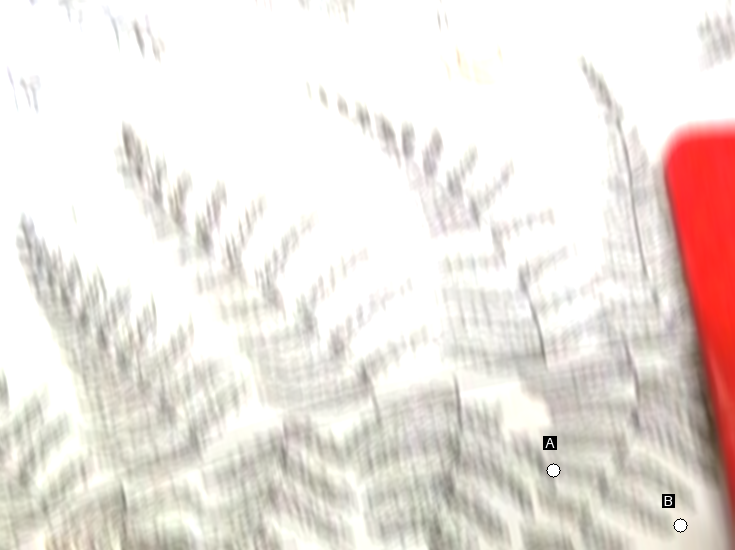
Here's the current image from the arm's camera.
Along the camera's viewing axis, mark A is 4.4 inches out.
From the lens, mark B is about 4.3 inches away.
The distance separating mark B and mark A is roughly 0.7 inches.
